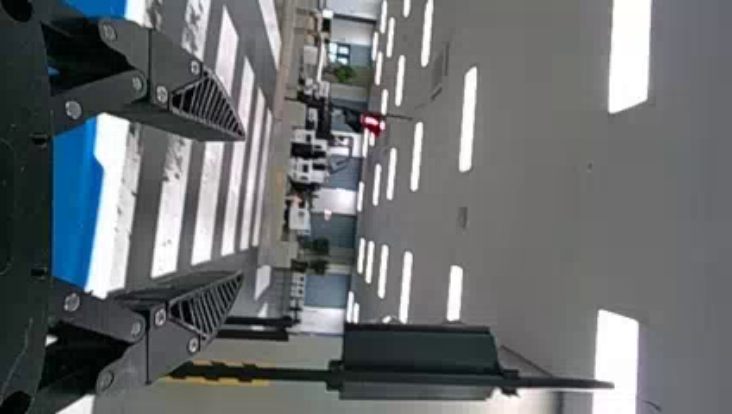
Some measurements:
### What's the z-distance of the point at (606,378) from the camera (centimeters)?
202 cm

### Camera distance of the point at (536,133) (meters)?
2.97 m

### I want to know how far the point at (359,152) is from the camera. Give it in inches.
445 in

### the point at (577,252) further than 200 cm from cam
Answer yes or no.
yes

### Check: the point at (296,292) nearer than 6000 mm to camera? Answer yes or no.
no

